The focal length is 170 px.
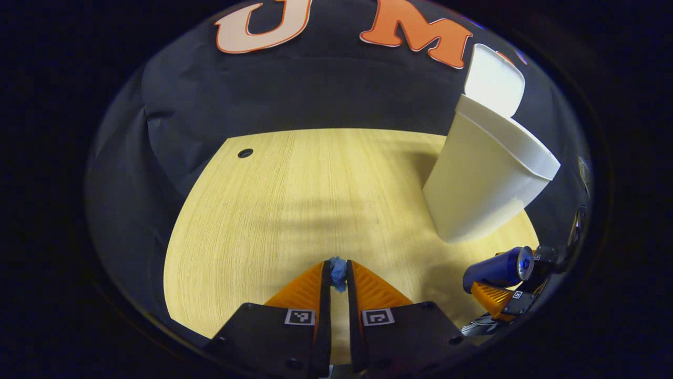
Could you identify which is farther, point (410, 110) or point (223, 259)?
point (410, 110)

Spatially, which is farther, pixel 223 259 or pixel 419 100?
pixel 419 100

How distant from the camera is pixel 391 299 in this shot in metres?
0.070

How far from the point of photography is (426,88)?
36.9 cm

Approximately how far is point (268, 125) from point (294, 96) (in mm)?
141

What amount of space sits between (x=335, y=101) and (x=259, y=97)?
0.232 meters

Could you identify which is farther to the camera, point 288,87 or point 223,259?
point 288,87

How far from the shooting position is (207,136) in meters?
0.427

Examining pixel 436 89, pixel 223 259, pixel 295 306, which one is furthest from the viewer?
pixel 436 89

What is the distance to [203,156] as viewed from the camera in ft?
1.540

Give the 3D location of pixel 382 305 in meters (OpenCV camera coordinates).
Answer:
(0.024, 0.066, 0.066)

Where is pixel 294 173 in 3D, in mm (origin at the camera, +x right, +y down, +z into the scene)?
(-92, -48, 358)

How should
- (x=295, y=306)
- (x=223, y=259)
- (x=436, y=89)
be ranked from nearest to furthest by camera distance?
(x=295, y=306) → (x=223, y=259) → (x=436, y=89)

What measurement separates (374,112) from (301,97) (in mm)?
244

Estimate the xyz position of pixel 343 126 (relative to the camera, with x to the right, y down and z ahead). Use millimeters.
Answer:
(25, -258, 534)

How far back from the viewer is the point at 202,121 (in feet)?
1.222

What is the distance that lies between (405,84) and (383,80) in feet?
0.234

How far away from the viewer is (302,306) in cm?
6.4

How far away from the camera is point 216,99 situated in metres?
0.333

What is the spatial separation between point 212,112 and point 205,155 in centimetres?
19.5

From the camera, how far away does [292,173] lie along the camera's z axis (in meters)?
0.357

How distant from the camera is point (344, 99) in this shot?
44.7 cm

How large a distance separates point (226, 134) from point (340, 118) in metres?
0.393
